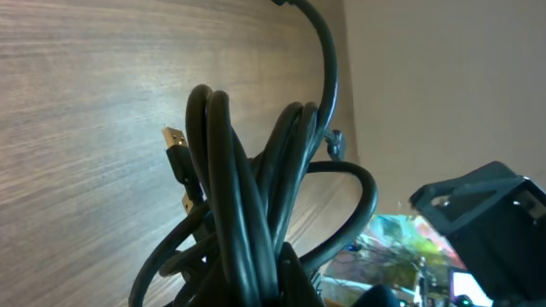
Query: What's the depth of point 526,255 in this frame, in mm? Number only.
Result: 199
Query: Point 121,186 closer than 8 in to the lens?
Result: no
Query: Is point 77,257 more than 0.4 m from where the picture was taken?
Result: no
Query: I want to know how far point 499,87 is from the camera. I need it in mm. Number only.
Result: 743
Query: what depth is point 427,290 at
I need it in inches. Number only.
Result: 85.6
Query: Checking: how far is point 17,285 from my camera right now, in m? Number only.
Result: 0.223
